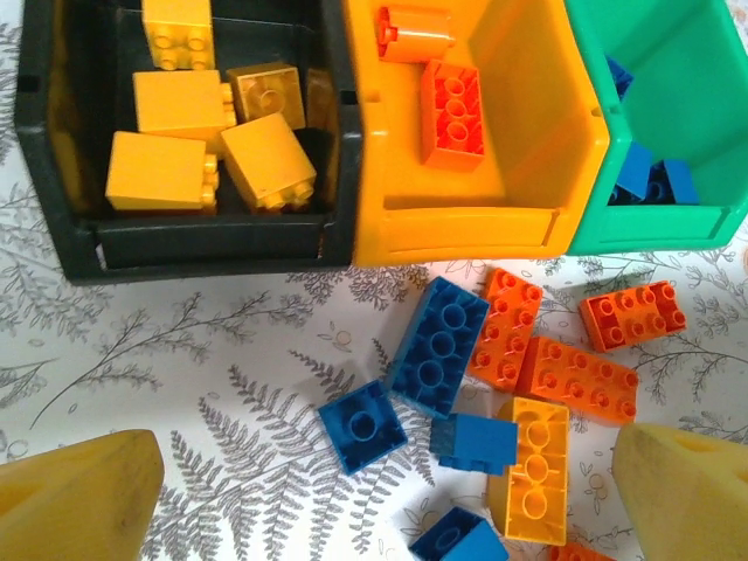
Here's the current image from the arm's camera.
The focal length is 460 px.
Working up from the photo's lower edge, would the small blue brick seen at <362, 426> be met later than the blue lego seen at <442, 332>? No
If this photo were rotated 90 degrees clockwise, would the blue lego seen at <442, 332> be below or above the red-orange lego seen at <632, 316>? Above
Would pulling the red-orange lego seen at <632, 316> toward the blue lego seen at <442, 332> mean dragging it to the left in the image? Yes
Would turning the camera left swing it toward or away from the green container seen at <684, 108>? Away from
